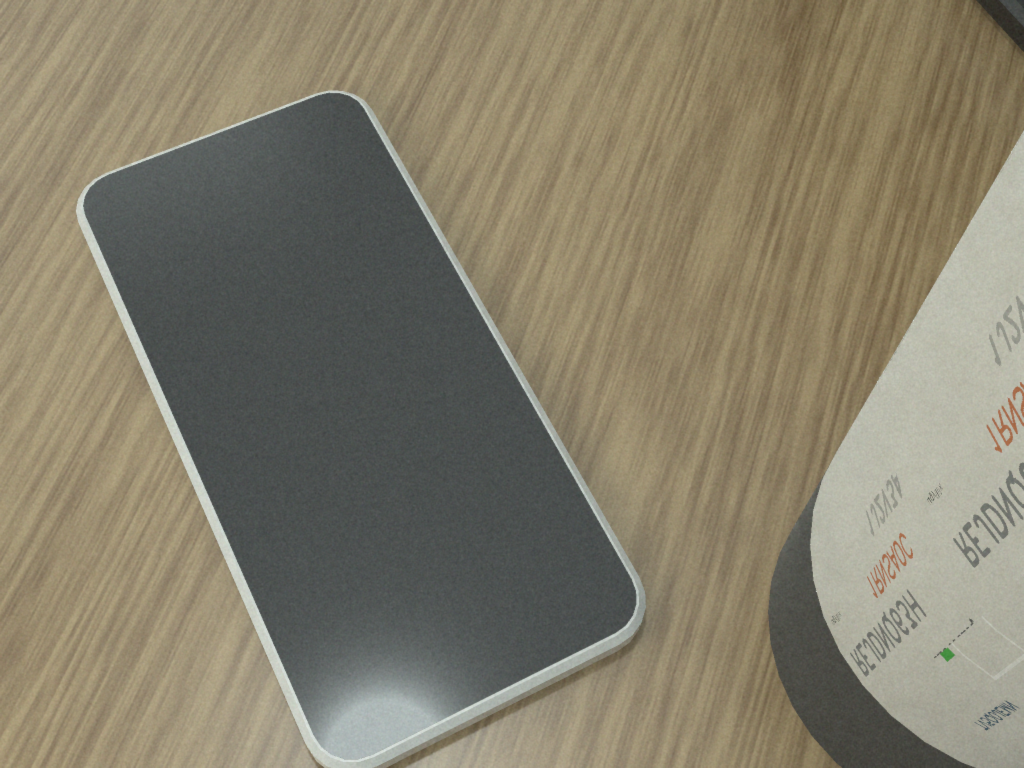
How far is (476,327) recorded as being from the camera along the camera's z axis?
0.975 feet

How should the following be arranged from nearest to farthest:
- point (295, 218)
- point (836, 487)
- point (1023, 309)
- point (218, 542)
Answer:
point (1023, 309) < point (836, 487) < point (218, 542) < point (295, 218)

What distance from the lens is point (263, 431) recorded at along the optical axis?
0.935 ft

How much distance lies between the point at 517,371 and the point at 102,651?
0.102 meters

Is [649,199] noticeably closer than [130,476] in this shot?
No

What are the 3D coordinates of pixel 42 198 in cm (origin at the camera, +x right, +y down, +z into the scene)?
(-11.0, -4.4, 32.0)

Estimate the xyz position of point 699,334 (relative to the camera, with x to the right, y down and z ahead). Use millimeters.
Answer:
(42, -11, 307)

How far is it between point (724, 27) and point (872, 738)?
0.613ft

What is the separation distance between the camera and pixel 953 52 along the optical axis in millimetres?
345

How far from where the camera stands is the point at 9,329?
304 mm

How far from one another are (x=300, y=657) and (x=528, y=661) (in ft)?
0.145

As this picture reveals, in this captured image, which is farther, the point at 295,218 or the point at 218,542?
the point at 295,218

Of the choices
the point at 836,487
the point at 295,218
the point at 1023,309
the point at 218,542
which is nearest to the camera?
the point at 1023,309

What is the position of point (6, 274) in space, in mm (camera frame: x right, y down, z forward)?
(-115, -25, 310)

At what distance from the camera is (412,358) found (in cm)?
29.3

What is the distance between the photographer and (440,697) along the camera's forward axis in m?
0.261

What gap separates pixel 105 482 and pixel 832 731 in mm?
156

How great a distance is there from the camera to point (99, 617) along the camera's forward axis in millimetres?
275

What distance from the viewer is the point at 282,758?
263 millimetres

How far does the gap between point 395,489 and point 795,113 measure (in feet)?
0.461

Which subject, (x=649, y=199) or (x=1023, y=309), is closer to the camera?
(x=1023, y=309)

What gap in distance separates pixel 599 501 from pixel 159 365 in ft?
0.323

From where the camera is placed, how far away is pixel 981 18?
13.81 inches
